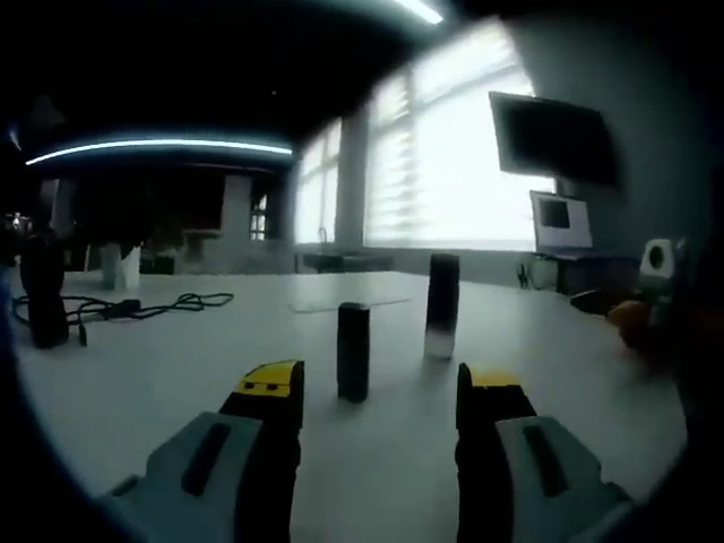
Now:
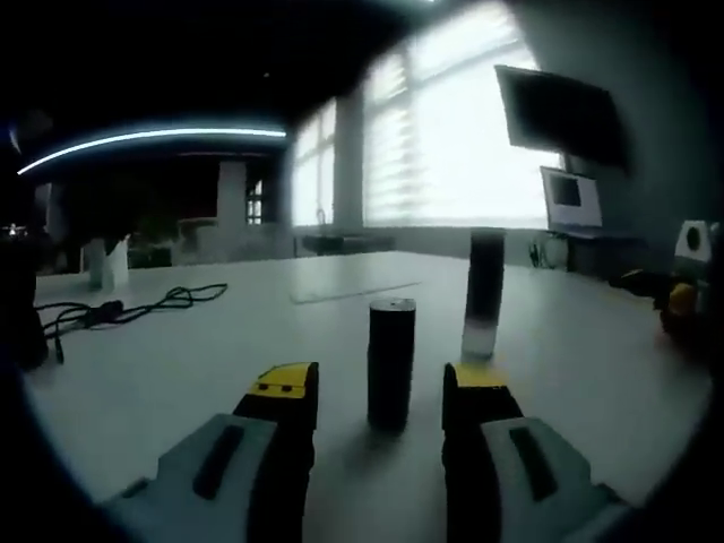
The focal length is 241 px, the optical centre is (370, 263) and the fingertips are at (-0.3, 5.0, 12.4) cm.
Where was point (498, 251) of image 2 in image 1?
[453, 269]
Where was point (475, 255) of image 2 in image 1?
[434, 275]
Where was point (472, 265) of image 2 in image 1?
[431, 283]
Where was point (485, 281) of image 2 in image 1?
[442, 294]
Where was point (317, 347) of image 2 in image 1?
[312, 353]
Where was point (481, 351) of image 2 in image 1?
[441, 353]
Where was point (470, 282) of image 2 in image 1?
[430, 295]
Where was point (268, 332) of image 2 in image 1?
[270, 334]
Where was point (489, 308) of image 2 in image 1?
[446, 317]
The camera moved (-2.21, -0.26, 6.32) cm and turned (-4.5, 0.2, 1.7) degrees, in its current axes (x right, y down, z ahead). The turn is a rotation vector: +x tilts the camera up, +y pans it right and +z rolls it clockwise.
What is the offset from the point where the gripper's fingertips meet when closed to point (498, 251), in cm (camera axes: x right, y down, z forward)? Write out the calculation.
In image 1: (453, 269)
Lens distortion: too large to triangulate
Estimated depth ≈ 19.0 cm
Right of the camera ≈ 11.2 cm
Down from the camera ≈ -1.0 cm
From the fingertips = (right, down, depth) − fingertips = (11.2, -1.0, 19.0) − (-0.3, 5.0, 12.4) = (11.5, -6.0, 6.6) cm
Would the fingertips close on that exact spot? no
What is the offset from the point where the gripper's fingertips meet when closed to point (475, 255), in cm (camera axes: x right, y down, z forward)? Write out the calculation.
In image 1: (434, 275)
Lens distortion: too large to triangulate
Estimated depth ≈ 19.5 cm
Right of the camera ≈ 9.1 cm
Down from the camera ≈ -0.7 cm
From the fingertips = (right, down, depth) − fingertips = (9.1, -0.7, 19.5) − (-0.3, 5.0, 12.4) = (9.4, -5.7, 7.1) cm
Would the fingertips close on that exact spot? no
